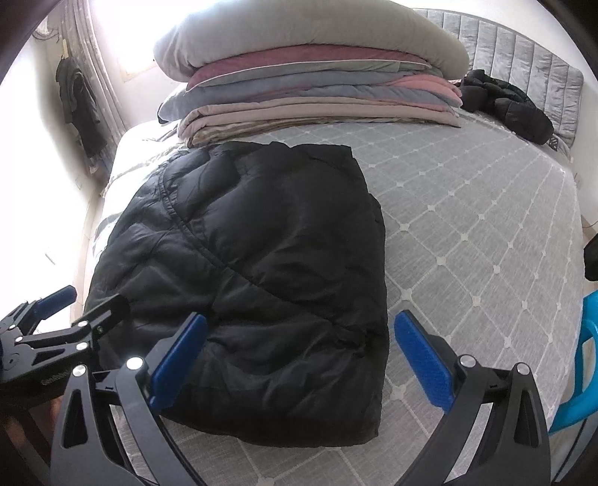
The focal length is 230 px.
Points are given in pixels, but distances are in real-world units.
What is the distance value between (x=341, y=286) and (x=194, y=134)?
0.61m

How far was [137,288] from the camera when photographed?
14.9cm

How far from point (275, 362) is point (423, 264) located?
0.23 m

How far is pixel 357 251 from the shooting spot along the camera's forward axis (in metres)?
0.19

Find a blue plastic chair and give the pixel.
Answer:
(578, 373)

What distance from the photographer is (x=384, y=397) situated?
0.18 metres

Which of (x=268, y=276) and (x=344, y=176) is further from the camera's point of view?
(x=344, y=176)

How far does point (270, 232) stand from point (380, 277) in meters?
0.10

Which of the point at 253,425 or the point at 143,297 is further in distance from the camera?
the point at 143,297

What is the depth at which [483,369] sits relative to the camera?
0.183ft

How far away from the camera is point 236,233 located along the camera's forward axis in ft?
0.57

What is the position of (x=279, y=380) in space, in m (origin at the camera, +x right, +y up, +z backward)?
(-0.012, -0.075, -0.119)

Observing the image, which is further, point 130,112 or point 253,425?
point 130,112

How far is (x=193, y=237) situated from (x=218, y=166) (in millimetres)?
98

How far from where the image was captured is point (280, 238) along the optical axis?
0.18 metres

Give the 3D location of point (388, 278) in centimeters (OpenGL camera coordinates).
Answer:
(10.4, -3.2, -26.0)

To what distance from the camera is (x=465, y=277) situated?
0.809ft

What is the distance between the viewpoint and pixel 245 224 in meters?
0.18
